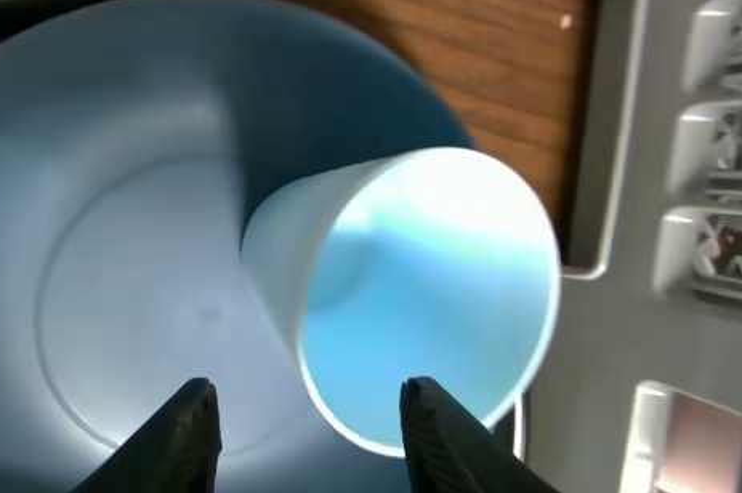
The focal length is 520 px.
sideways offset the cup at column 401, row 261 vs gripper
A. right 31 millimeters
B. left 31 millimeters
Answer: A
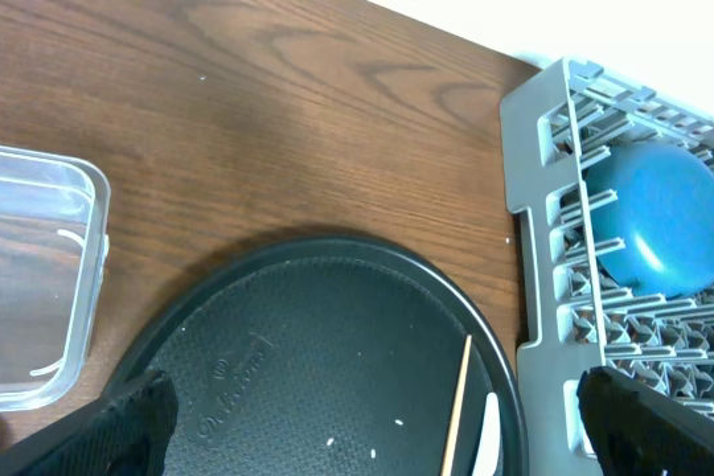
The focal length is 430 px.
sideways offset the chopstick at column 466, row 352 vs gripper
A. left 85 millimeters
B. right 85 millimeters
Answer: B
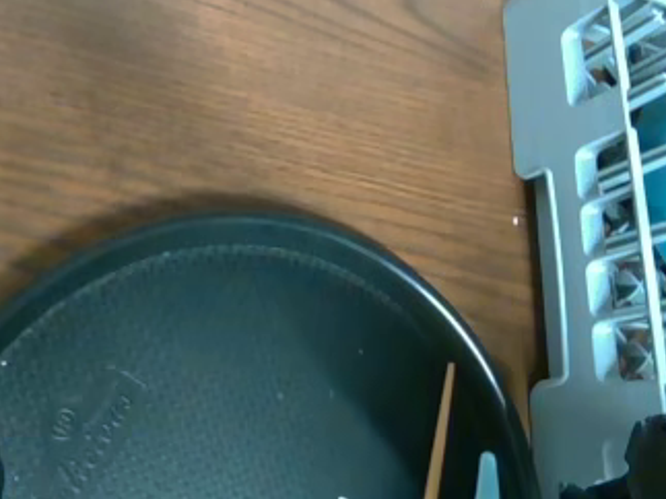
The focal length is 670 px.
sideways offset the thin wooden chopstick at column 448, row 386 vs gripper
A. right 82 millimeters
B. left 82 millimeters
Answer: A
